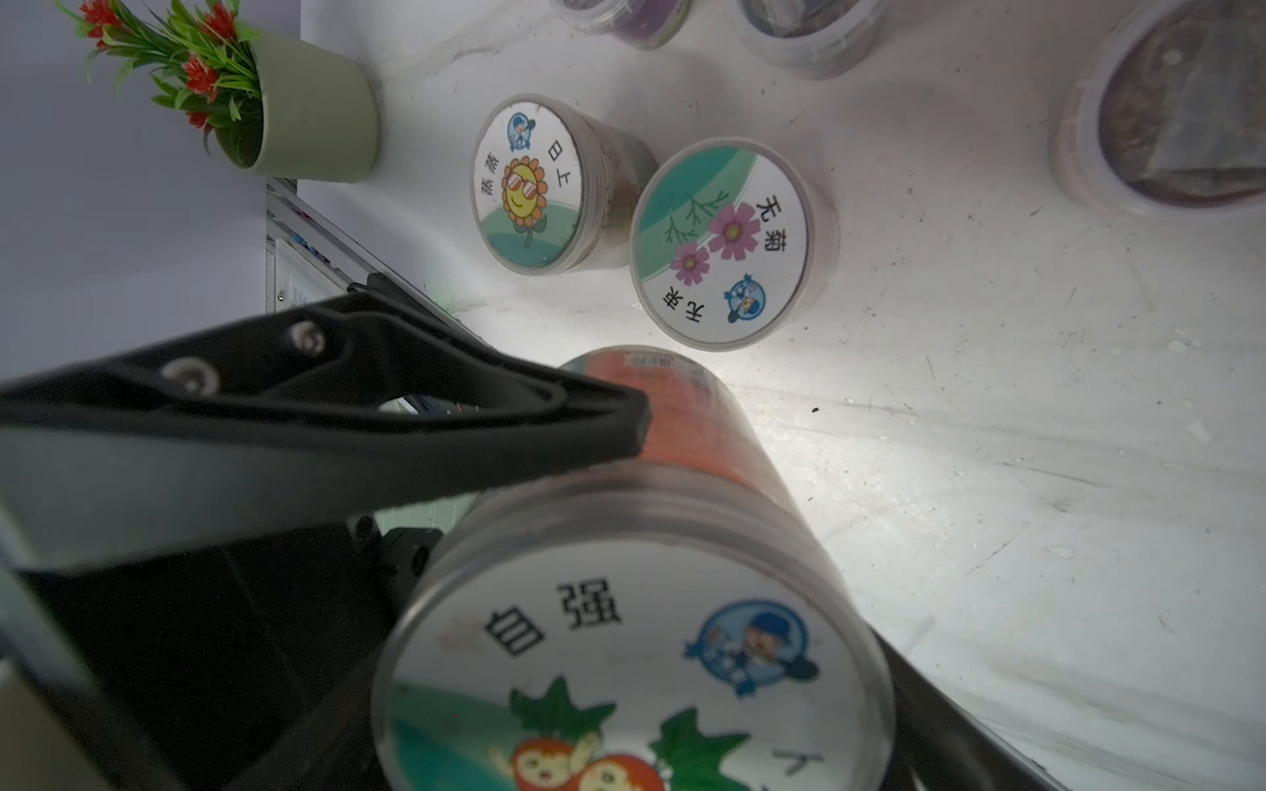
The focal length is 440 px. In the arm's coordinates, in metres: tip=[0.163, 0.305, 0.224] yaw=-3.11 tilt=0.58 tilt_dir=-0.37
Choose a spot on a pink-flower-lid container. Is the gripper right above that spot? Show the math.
Pink-flower-lid container: at (720, 238)
Going straight down, the gripper lands at: (809, 399)
Error right in the image ≈ -0.028 m
Error up in the image ≈ 0.084 m
Image right, in the arm's axes = (cos(yaw), sin(yaw)) = (cos(-3.11), sin(-3.11)) = (-1.000, -0.032)
Image up, in the arm's axes = (-sin(yaw), cos(yaw)) = (0.032, -1.000)
Move = error right · image right + error up · image up = -0.028 · (-1.000, -0.032) + 0.084 · (0.032, -1.000) = (0.031, -0.083) m
New position = tip + move = (0.163, 0.305) + (0.031, -0.083) = (0.194, 0.222) m
Length of the move = √(0.031² + (-0.083)²) = 0.089 m
Lined up (within 0.02 m)? 0.089 ≥ 0.02, so no
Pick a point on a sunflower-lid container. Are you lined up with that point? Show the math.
Sunflower-lid container: at (525, 182)
Going straight down, the gripper lands at: (809, 399)
Error right in the image ≈ -0.136 m
Error up in the image ≈ 0.112 m
Image right, in the arm's axes = (cos(yaw), sin(yaw)) = (cos(-3.11), sin(-3.11)) = (-1.000, -0.032)
Image up, in the arm's axes = (-sin(yaw), cos(yaw)) = (0.032, -1.000)
Move = error right · image right + error up · image up = -0.136 · (-1.000, -0.032) + 0.112 · (0.032, -1.000) = (0.140, -0.108) m
New position = tip + move = (0.163, 0.305) + (0.140, -0.108) = (0.303, 0.197) m
Length of the move = √(0.140² + (-0.108)²) = 0.177 m
Lined up (within 0.02 m)? 0.177 ≥ 0.02, so no
